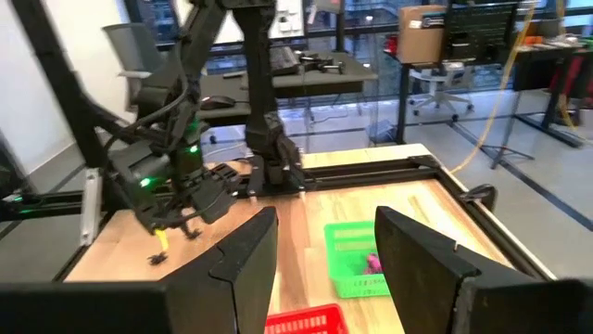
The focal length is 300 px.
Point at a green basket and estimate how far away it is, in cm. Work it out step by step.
Position in the image: (350, 245)
Endpoints: (352, 222), (360, 296)
Size in the image = sqrt((360 - 352)^2 + (296 - 222)^2) = 74 px
True size ≈ 11.5 cm
Depth = focal length * true size / size in the image = 300 * 11.5 / 74 = 46.6 cm
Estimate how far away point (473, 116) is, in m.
3.176
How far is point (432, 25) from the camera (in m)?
2.009
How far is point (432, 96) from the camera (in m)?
3.351
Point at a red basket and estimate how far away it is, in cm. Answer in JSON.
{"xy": [316, 320], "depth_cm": 36.1}
